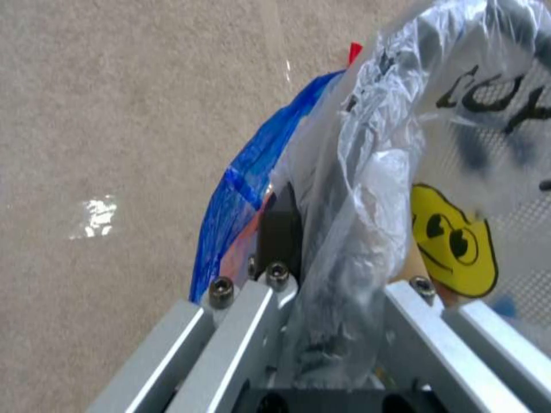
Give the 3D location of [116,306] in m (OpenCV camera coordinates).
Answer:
(-0.209, 0.100, 0.366)

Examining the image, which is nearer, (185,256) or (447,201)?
(447,201)

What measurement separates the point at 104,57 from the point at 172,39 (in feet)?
0.36

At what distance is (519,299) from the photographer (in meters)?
0.17

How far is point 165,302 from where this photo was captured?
1.266 feet

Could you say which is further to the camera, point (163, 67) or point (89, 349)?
point (163, 67)

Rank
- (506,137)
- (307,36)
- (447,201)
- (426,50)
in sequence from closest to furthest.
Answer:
(426,50) < (506,137) < (447,201) < (307,36)

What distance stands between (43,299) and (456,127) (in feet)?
1.46

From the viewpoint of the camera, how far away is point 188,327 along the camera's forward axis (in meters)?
0.08

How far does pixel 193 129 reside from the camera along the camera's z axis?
1.497 feet

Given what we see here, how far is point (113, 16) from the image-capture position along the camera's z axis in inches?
17.85

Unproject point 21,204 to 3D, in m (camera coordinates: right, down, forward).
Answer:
(-0.324, 0.001, 0.355)

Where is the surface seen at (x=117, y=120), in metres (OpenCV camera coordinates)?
(-0.237, -0.094, 0.419)

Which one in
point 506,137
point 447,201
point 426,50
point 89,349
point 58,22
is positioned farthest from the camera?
point 58,22

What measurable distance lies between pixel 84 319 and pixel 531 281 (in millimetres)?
442

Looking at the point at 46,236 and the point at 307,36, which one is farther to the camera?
the point at 307,36

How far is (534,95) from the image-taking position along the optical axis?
131mm

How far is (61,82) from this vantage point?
403 millimetres

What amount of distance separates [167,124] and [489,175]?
41.6cm

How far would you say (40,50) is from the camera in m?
0.40

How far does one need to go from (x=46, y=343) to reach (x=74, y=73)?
283mm

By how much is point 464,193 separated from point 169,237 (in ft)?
1.18

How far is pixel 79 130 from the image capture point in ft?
1.30
